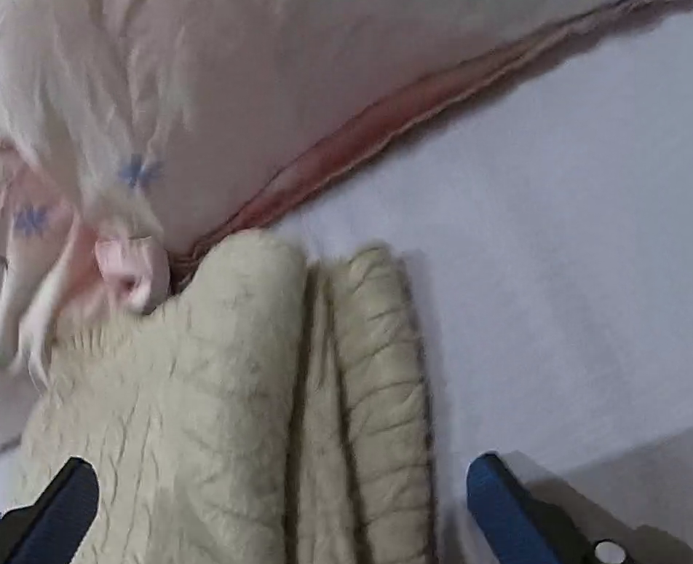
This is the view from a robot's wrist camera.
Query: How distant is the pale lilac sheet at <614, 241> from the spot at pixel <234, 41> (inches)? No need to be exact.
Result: 5
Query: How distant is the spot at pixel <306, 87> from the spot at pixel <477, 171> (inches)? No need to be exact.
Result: 3
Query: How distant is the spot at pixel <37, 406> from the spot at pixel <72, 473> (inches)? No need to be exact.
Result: 12
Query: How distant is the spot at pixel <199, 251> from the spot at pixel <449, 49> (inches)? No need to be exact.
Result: 7
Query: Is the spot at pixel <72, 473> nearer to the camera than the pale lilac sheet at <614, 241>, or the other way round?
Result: spot at pixel <72, 473>
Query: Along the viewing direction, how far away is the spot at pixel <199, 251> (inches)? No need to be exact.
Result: 10
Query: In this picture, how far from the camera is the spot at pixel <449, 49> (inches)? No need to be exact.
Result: 6
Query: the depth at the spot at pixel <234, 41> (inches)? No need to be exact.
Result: 5
